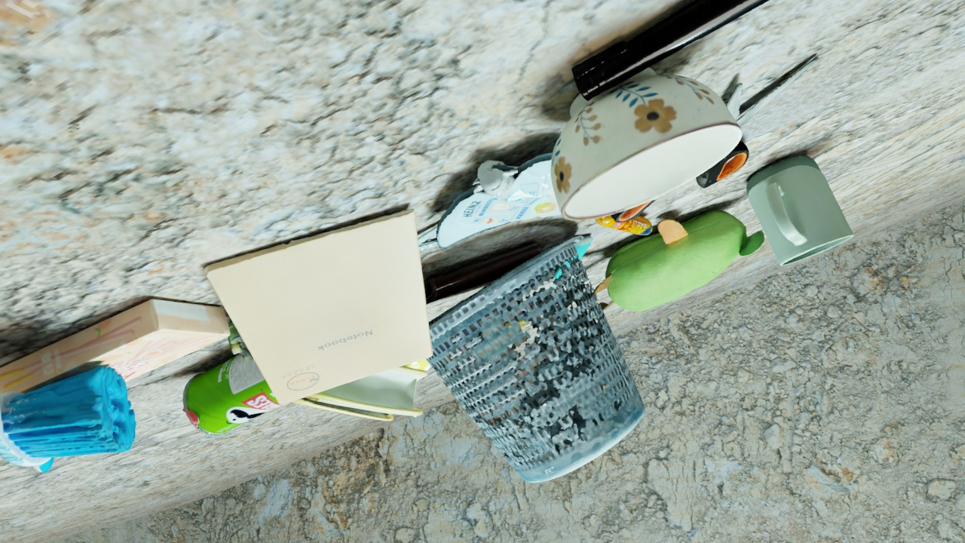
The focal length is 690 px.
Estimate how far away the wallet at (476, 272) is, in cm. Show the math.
Edges: (425, 290), (541, 251)
Physical span across the view ~ 13.1 cm
Span in pixels = sqrt((541 - 425)**2 + (290 - 251)**2) = 122 px
Distance = focal length * physical span / span in pixels = 690 * 13.1 / 122 = 74.1 cm
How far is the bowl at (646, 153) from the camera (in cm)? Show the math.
Edges: (552, 183), (730, 111)
Physical span across the view ~ 11.6 cm
Span in pixels = sqrt((730 - 552)**2 + (183 - 111)**2) = 192 px
Distance = focal length * physical span / span in pixels = 690 * 11.6 / 192 = 41.7 cm
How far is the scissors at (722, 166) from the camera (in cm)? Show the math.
Edges: (614, 218), (817, 56)
Physical span across the view ~ 22.4 cm
Span in pixels = sqrt((817 - 614)**2 + (218 - 56)**2) = 260 px
Distance = focal length * physical span / span in pixels = 690 * 22.4 / 260 = 59.4 cm
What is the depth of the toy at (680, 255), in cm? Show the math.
Edges: (612, 298), (737, 218)
Physical span across the view ~ 19.6 cm
Span in pixels = sqrt((737 - 612)**2 + (298 - 218)**2) = 148 px
Distance = focal length * physical span / span in pixels = 690 * 19.6 / 148 = 91.4 cm
